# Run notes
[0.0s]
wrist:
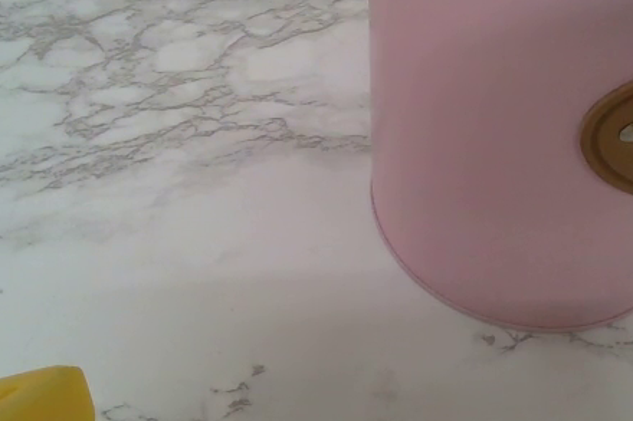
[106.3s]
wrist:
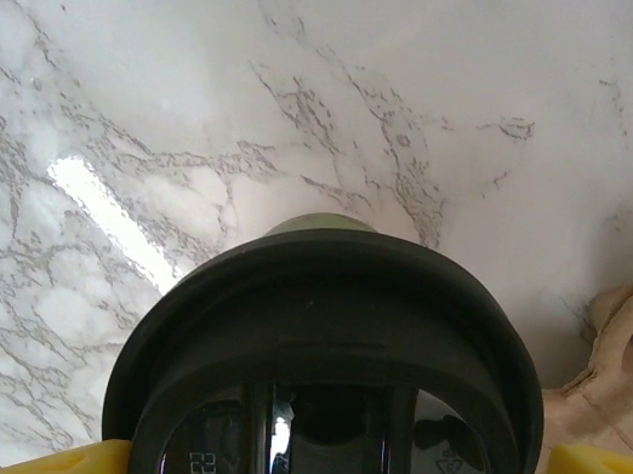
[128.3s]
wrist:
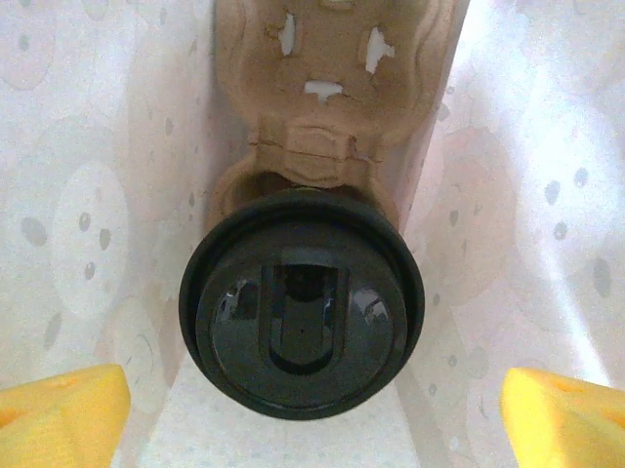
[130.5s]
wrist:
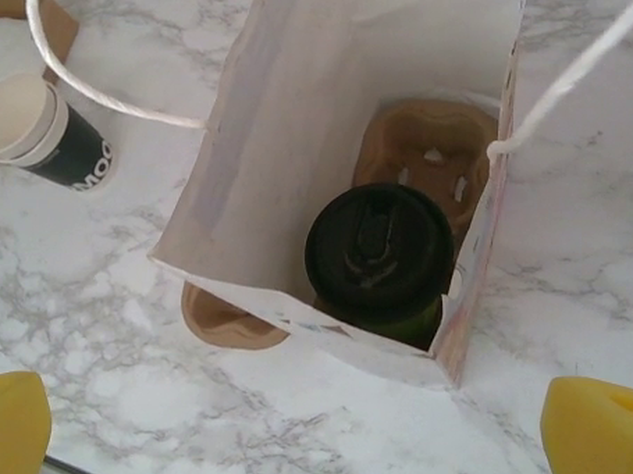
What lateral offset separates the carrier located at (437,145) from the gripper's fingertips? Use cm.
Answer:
11.9 cm right
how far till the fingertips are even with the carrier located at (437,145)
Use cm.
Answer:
36.9 cm
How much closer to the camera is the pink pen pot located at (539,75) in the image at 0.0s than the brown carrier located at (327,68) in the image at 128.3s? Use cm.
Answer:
12.5 cm
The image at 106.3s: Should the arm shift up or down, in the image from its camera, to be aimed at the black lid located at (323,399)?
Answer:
Up
